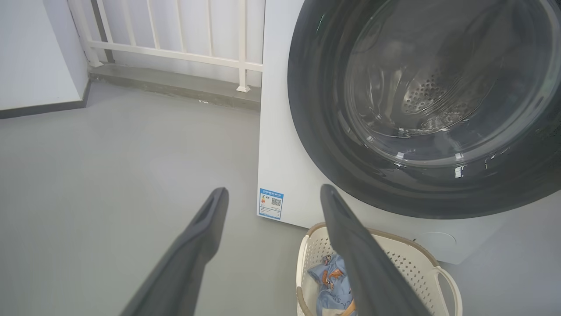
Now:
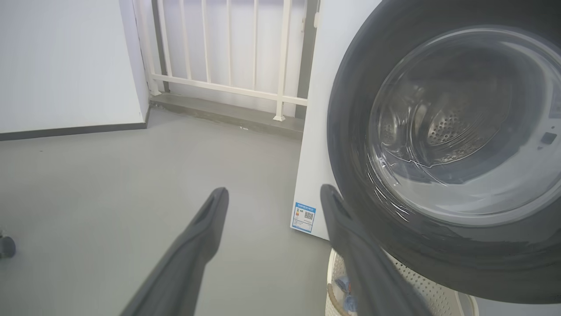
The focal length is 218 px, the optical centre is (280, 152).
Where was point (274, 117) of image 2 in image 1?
[238, 88]
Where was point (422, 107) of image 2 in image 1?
[396, 72]
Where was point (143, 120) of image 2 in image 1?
[80, 98]
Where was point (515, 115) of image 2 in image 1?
[505, 78]
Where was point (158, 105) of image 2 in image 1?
[99, 79]
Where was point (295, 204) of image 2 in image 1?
[260, 190]
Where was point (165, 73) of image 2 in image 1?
[105, 40]
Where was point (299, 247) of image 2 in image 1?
[266, 233]
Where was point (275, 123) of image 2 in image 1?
[239, 95]
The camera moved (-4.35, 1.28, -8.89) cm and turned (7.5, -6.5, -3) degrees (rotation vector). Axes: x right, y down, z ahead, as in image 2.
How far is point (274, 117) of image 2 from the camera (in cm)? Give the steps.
Match in image 1: (238, 88)
Lens distortion: small
With the camera's turn undone = (238, 88) rotated by (-7.5, 6.5, 3) degrees = (267, 117)
Parallax in x = 267 - 274 = -7 px, too small to triangulate
Depth: about 133.7 cm
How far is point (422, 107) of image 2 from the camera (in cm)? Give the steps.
Match in image 1: (396, 72)
Lens distortion: small
With the camera's turn undone = (396, 72) rotated by (-7.5, 6.5, 3) degrees = (428, 106)
Parallax in x = 428 - 422 = 6 px, too small to triangulate
Depth: about 44.4 cm
